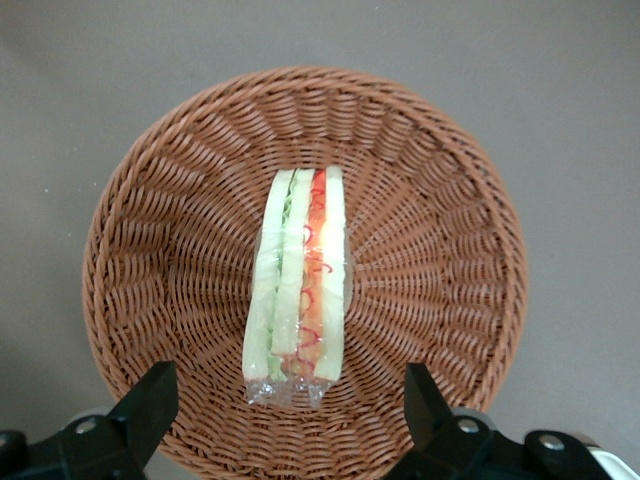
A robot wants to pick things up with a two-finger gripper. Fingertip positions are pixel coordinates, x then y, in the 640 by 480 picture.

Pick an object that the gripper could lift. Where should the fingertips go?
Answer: [[225, 313], [364, 295]]

